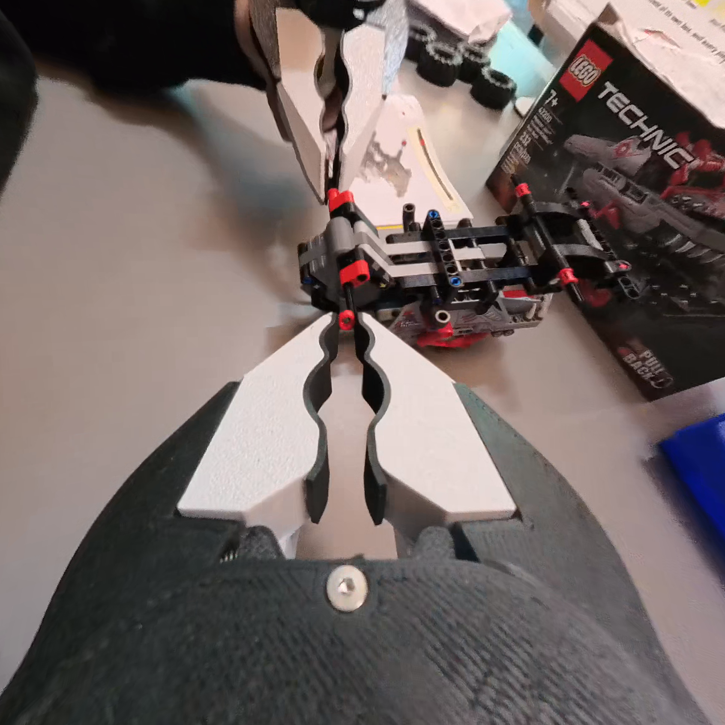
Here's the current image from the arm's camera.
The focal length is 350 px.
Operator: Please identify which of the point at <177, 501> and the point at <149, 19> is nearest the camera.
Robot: the point at <177, 501>
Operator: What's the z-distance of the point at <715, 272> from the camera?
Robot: approximately 23.7 cm
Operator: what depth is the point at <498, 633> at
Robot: approximately 4.8 cm
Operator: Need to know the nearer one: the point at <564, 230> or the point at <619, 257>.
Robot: the point at <564, 230>
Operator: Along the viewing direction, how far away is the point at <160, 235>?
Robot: approximately 23.5 cm
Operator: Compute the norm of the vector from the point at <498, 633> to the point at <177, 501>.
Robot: approximately 5.6 cm
